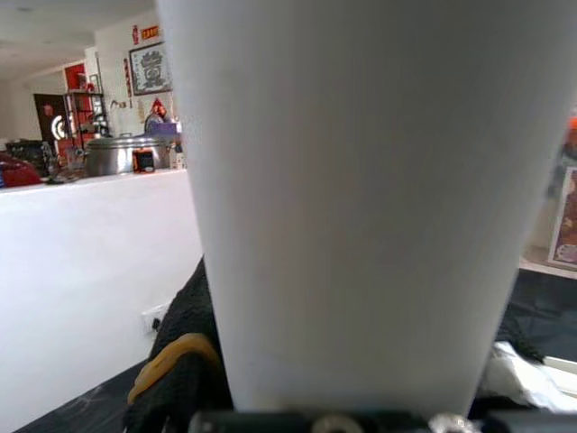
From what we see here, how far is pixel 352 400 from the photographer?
64 mm

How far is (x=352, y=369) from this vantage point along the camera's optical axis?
2.38 inches

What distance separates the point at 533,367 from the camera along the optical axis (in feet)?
0.225

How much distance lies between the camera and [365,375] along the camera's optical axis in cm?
6.1

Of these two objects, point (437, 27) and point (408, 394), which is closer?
point (437, 27)

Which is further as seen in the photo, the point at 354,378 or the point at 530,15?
the point at 354,378

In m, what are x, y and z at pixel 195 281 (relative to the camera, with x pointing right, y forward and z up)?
(-0.021, 0.081, -0.016)

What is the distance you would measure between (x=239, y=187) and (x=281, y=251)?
0.037 feet

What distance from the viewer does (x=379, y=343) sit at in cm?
5.8

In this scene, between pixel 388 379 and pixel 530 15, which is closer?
pixel 530 15

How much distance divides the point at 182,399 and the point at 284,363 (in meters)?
0.020

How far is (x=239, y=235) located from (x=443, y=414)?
0.050m

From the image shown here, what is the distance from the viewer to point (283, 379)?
0.213ft

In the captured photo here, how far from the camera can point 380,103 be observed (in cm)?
4.3

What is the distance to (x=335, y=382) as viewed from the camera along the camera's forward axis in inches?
2.45

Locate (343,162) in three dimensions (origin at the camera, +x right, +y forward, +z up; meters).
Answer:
(0.007, 0.046, 0.006)

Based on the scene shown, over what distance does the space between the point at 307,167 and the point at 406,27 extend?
0.019 m

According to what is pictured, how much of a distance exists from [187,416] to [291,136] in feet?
0.176

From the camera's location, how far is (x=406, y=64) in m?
0.041

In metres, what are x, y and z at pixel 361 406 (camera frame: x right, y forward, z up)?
(0.013, 0.064, -0.035)

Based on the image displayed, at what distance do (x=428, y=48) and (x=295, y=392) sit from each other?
0.059 m
